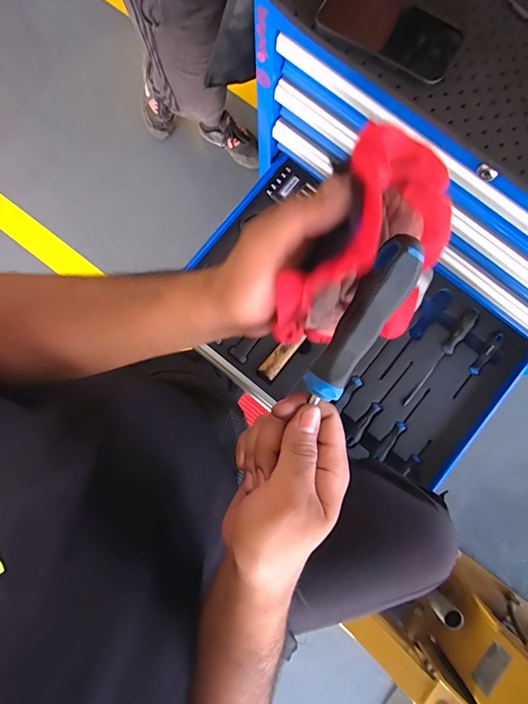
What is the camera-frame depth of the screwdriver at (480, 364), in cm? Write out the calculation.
Edges: (502, 332), (452, 398)
Real size parallel to the image plane ≈ 15.0 cm
Size in the image = √((502 − 452)² + (398 − 332)²) = 83 px
Focal length ≈ 380 px
Depth = focal length × real size / size in the image = 380 × 15.0 / 83 = 68.7 cm
